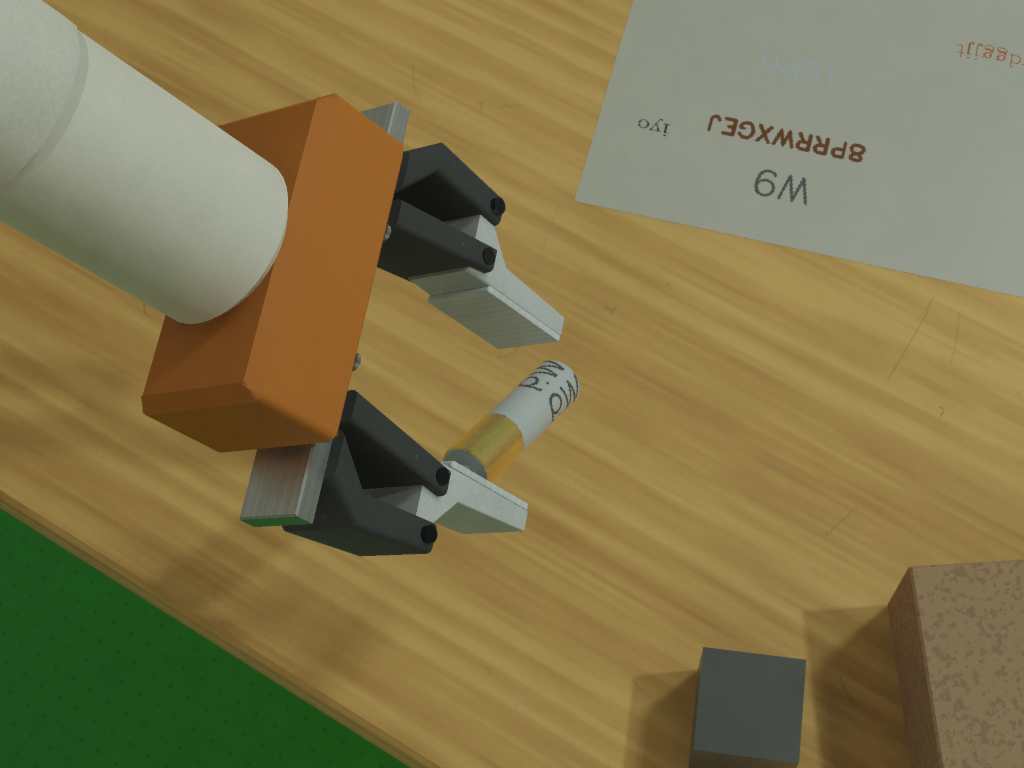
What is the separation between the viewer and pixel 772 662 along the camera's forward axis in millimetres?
506

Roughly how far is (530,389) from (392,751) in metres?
0.149

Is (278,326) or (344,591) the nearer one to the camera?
(278,326)

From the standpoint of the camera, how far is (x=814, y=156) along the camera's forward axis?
607mm

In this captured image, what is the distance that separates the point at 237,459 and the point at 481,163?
14.0cm

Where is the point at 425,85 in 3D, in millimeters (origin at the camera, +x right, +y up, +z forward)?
(-32, 111, 627)

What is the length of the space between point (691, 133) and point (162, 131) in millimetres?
302

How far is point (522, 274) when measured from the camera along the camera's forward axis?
1.946 ft

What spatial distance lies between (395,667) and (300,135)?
0.212m

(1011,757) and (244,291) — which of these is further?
(1011,757)

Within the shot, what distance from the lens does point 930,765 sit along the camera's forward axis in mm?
490

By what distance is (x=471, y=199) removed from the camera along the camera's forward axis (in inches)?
17.21

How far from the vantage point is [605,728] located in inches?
20.76

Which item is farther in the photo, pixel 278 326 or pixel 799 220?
pixel 799 220

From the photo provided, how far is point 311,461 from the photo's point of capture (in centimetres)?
38.7

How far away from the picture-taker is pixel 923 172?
60.3 cm

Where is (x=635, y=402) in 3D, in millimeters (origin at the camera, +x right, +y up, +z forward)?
(42, -6, 572)
